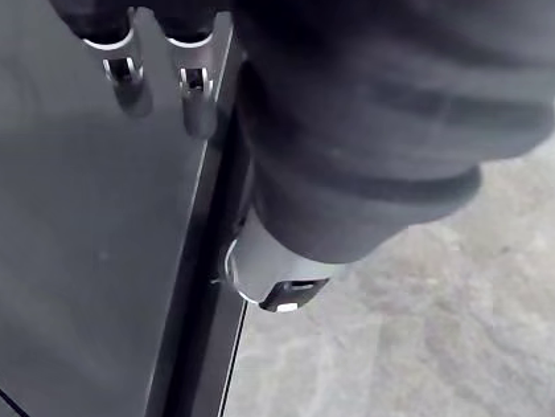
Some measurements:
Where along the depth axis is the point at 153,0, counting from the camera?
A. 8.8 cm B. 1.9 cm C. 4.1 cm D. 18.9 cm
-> A
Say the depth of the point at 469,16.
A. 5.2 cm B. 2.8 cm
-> A
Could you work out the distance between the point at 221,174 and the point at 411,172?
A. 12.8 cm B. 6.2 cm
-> A
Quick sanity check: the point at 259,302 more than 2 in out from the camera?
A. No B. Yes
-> B
